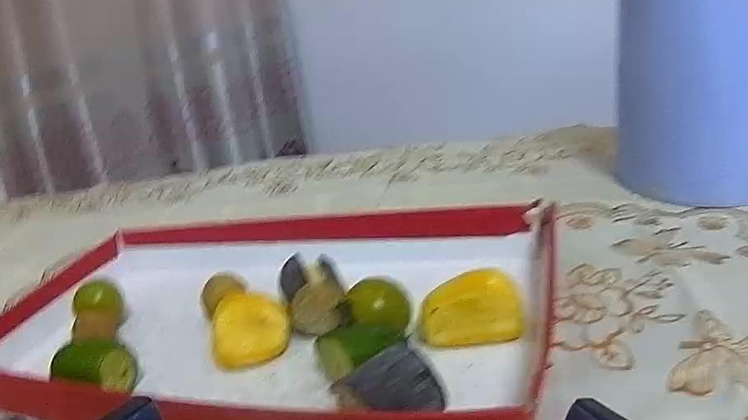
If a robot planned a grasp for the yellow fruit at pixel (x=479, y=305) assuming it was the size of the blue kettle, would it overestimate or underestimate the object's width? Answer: overestimate
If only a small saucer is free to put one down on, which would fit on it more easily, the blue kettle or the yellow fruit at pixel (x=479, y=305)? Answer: the yellow fruit
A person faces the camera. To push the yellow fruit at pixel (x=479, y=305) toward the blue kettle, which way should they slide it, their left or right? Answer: left
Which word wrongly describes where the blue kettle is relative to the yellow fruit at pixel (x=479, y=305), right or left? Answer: left
